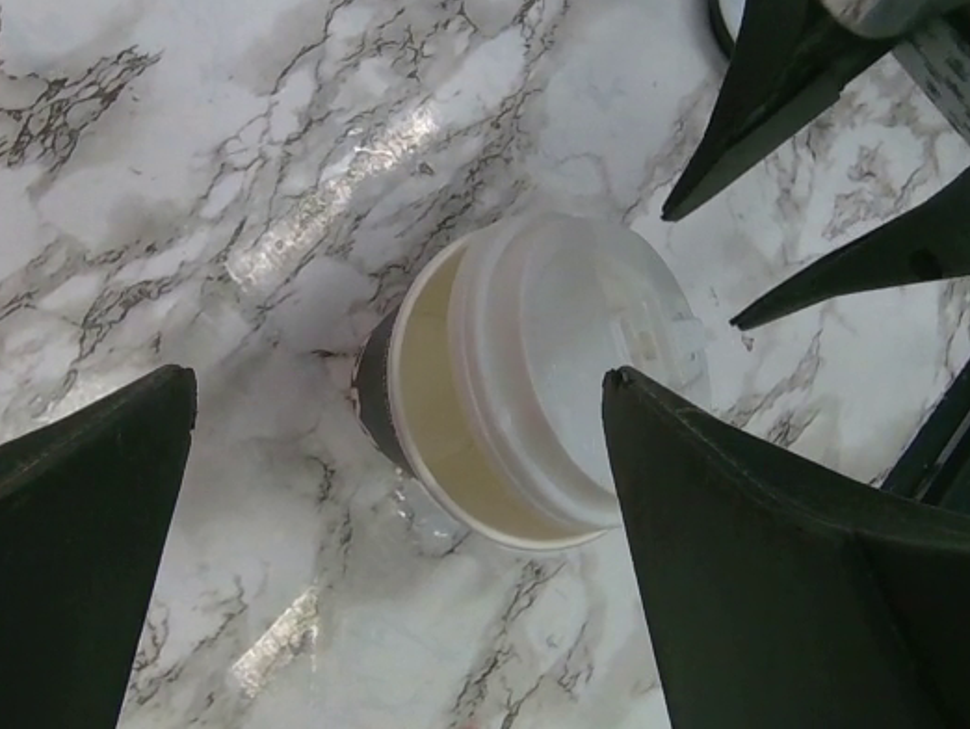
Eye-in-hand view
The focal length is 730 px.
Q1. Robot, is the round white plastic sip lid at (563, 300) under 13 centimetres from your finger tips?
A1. yes

